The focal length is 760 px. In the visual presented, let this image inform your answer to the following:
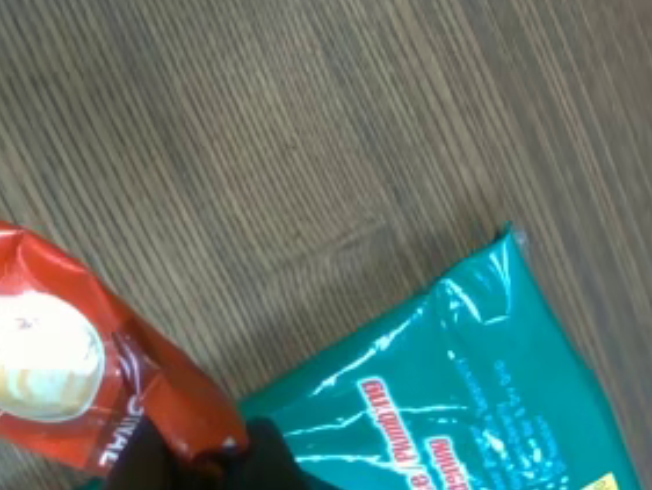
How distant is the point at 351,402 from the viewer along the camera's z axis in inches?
8.50

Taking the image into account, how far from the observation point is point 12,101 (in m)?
0.187

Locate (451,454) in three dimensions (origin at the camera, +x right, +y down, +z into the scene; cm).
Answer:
(3.4, 5.9, 22.7)

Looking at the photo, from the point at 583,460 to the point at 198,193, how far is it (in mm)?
137

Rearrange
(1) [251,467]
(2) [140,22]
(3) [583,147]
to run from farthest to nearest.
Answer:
(3) [583,147] > (2) [140,22] > (1) [251,467]

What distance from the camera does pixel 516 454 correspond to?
231 millimetres

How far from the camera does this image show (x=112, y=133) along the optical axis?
7.74 inches

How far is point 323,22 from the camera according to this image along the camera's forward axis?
0.208 m

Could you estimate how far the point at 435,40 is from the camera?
218 millimetres

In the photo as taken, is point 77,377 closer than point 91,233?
Yes

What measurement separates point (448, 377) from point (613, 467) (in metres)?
0.062

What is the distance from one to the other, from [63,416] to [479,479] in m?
0.168

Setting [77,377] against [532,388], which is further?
[532,388]

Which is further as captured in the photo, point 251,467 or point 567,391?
point 567,391

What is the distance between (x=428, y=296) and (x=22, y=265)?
150 mm

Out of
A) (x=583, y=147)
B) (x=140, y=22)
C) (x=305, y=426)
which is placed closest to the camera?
(x=140, y=22)

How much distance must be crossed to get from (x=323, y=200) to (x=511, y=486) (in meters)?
0.100

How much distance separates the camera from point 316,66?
0.210m

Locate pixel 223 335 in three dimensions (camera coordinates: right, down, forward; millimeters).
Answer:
(-30, 26, 218)

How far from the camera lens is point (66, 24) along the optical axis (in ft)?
0.614

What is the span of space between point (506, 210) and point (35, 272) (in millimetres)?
173

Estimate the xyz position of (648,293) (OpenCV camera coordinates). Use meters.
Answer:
(0.100, 0.015, 0.257)

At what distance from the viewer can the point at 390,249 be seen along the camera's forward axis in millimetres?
228
